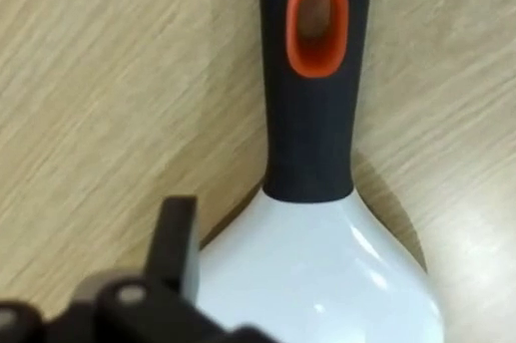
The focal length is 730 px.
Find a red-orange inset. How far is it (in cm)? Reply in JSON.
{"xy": [317, 52], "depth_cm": 25.2}
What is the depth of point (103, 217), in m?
0.329
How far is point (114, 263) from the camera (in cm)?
34.7
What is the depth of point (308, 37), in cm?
25.5
